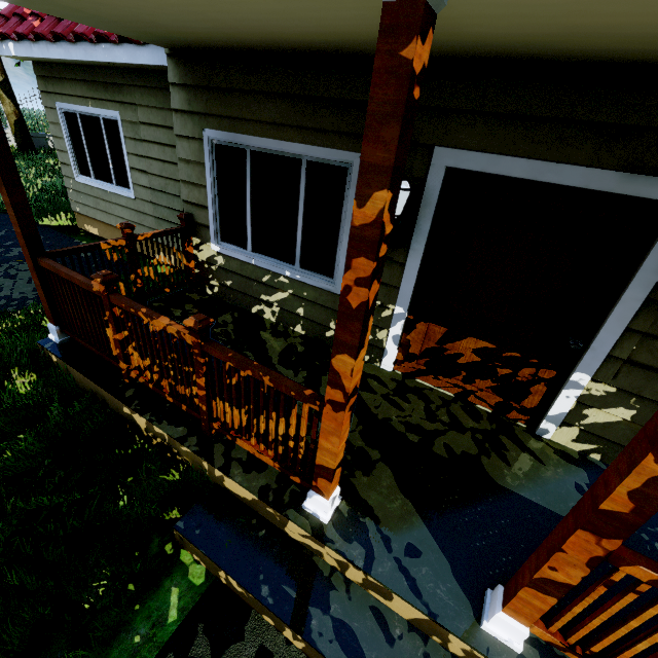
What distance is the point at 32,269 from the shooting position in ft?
10.2

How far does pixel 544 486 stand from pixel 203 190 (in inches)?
185

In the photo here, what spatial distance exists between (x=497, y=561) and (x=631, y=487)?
1.36 m

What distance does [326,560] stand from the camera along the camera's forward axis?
219cm

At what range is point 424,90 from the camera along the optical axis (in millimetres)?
2531

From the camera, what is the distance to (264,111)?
3260 millimetres

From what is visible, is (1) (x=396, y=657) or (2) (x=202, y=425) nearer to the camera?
(1) (x=396, y=657)

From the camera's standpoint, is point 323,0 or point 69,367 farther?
point 69,367

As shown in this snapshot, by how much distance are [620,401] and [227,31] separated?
4227 mm

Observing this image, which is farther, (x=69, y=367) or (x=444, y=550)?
(x=69, y=367)

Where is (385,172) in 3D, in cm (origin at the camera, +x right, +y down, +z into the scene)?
(20, -55, 115)

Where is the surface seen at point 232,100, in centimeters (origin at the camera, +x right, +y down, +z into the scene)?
(-99, -236, 339)

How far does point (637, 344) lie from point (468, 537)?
6.30 feet

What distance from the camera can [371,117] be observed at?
43.5 inches

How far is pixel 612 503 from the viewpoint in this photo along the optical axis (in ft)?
3.99

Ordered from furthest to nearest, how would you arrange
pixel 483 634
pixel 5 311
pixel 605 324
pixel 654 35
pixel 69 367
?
pixel 5 311, pixel 69 367, pixel 605 324, pixel 483 634, pixel 654 35

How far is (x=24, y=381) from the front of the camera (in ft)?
10.4

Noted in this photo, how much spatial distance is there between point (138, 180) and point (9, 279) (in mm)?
2620

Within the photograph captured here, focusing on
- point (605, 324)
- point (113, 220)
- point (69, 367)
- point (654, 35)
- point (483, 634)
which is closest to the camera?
point (654, 35)

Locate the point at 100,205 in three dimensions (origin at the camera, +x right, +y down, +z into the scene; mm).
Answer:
(-4826, -2614, 6941)

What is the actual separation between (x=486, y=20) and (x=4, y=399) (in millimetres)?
4718

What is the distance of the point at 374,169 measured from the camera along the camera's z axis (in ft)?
3.83

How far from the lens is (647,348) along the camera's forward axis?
8.11 feet
